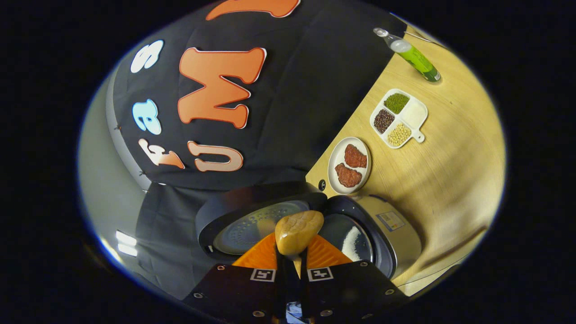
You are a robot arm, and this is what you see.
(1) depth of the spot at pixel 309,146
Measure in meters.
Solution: ~0.649 m
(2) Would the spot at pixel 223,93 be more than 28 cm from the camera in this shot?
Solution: Yes
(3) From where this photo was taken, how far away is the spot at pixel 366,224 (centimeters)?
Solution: ~16.4 cm
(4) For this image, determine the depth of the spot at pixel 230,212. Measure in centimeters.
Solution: ~13.2 cm
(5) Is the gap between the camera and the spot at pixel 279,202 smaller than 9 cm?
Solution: No
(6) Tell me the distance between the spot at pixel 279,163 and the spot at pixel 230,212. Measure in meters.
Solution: ~0.602 m
